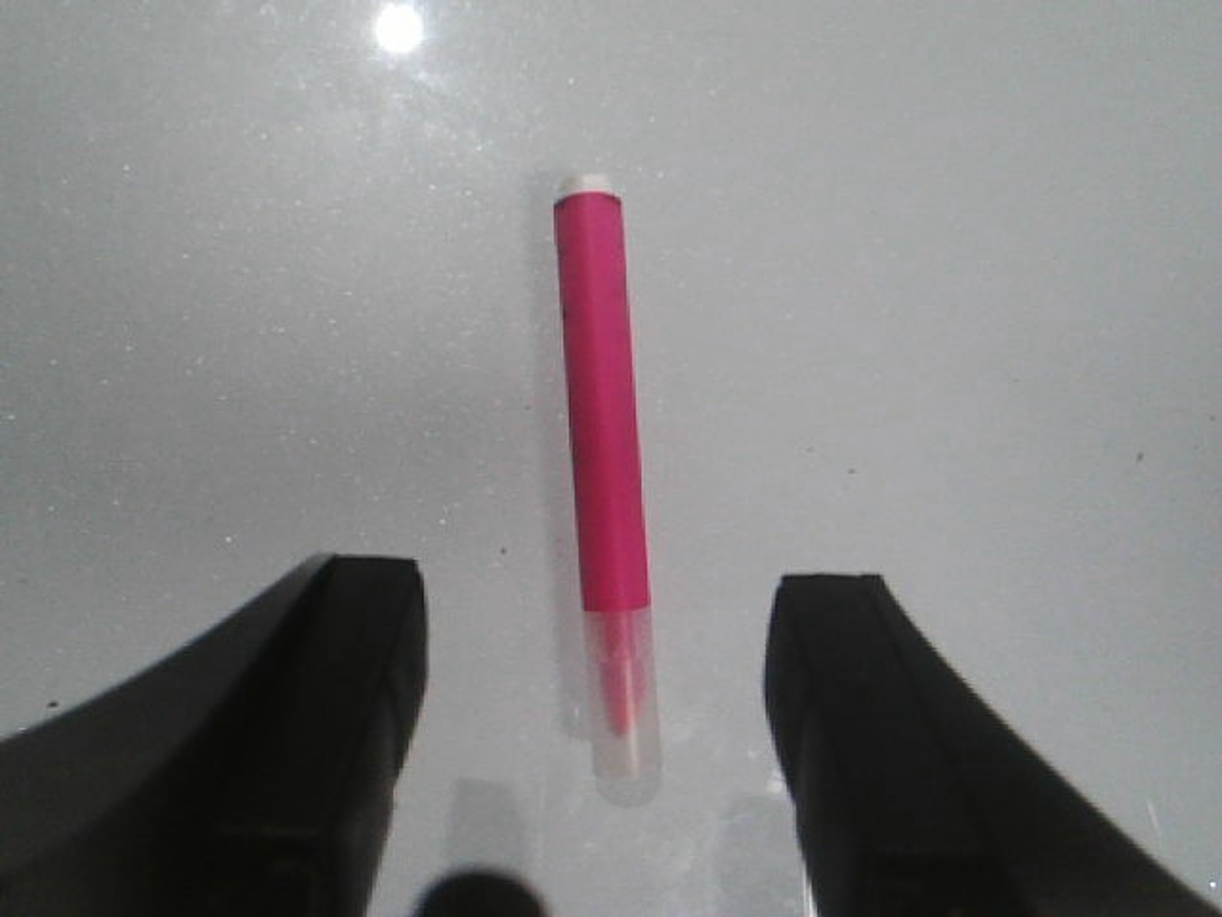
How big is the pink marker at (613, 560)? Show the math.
True size: about 13.6 cm
Edges: (585, 176), (629, 776)
Apparent size = sqrt((629 - 585)^2 + (776 - 176)^2) = 602 px
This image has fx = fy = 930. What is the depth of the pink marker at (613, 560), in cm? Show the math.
Distance from the camera = focal length * true size / apparent size = 930 * 13.6 / 602 = 21.0 cm
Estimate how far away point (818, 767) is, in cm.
8.7
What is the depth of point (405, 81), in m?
0.22
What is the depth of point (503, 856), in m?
0.21
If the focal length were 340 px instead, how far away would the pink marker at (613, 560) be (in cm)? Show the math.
Distance from the camera = focal length * true size / apparent size = 340 * 13.6 / 602 = 7.7 cm
